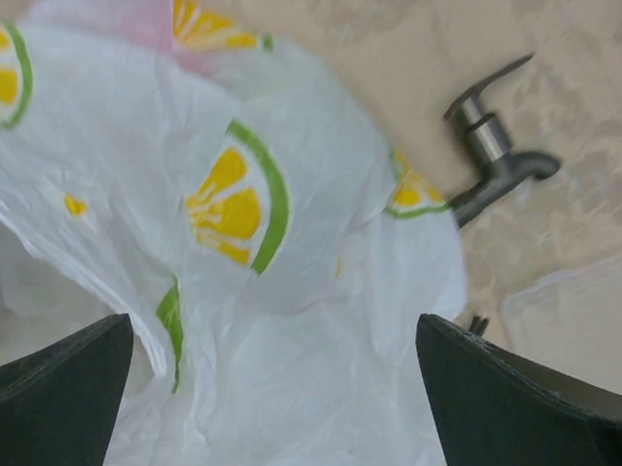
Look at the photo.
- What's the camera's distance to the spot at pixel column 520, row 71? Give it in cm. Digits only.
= 33.5
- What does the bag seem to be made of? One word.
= Plastic
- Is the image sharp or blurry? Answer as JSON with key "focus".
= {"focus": "blurry"}
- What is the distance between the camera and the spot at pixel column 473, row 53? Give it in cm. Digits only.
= 33.0
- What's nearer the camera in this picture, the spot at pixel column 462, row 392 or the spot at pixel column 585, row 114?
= spot at pixel column 462, row 392
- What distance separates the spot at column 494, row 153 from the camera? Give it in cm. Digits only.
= 30.9
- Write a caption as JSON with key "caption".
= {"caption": "A crumpled white bag with yellow and green markings between two black gripper fingers, near a dark object on a speckled beige surface"}
